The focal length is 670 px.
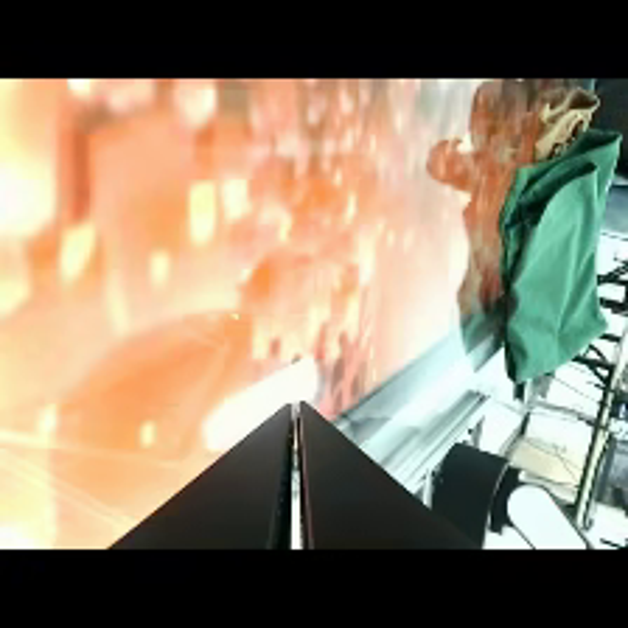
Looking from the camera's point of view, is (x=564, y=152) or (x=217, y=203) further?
(x=564, y=152)

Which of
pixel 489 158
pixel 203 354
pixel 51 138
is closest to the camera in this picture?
pixel 51 138

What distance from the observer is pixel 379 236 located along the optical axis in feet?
1.853

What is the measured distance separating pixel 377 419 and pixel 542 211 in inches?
15.93

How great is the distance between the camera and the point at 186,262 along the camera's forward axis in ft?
1.210

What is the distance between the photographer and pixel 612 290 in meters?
2.532

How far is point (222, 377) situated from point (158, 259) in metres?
0.105

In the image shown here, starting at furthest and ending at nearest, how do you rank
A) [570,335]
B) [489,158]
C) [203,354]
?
[570,335], [489,158], [203,354]

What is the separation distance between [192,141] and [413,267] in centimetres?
34.6

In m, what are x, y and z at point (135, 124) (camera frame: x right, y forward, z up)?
(-0.073, 0.314, 0.093)

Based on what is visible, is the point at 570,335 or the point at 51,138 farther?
the point at 570,335

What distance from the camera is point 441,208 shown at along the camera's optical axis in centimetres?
66.6

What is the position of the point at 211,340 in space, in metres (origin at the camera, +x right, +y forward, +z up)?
(-0.049, 0.407, -0.010)

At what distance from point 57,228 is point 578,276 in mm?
884

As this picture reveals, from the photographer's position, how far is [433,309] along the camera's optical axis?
72.6 cm

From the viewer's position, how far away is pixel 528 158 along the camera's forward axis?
0.870 m

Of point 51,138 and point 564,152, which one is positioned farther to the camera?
point 564,152

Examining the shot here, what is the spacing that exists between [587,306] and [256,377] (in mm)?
735

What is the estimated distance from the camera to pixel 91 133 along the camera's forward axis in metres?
0.294

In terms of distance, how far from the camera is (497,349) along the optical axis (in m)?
1.008

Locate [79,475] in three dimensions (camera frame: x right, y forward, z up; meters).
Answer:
(-0.108, 0.343, -0.077)

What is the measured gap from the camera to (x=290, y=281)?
0.464 m

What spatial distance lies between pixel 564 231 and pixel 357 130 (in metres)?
0.555
